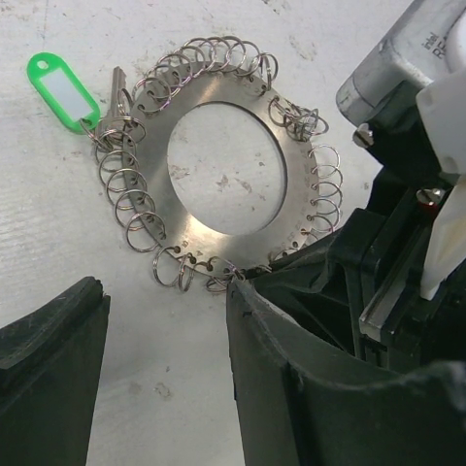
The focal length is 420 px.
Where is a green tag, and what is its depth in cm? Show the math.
Position in the image: (55, 83)
Endpoints: (35, 55), (91, 128)
Span in pixels = √((91 − 35)² + (128 − 55)²) = 92 px
True span ≈ 4.8 cm
Depth = focal length × true span / span in pixels = 420 × 4.8 / 92 = 21.9 cm
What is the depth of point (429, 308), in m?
0.133
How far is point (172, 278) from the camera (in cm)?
23.9
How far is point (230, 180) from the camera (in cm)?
26.4
